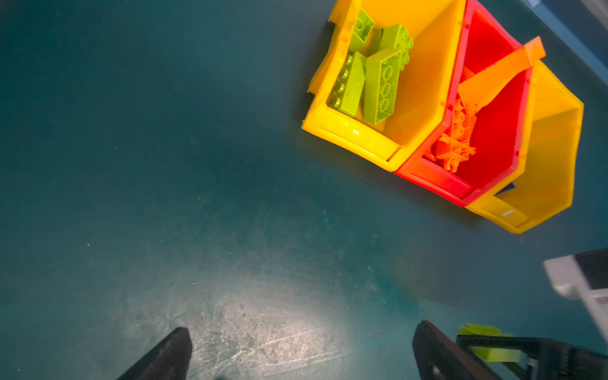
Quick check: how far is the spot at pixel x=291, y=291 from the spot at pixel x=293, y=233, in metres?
0.059 metres

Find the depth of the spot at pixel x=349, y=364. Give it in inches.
Depth: 9.9 inches.

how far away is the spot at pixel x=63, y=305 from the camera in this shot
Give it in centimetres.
That's 16.9 centimetres.

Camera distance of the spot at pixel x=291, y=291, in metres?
Close to 0.235 metres.

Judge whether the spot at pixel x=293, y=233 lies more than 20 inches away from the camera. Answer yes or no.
no

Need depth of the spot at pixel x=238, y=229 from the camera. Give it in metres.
I'd say 0.222 metres.

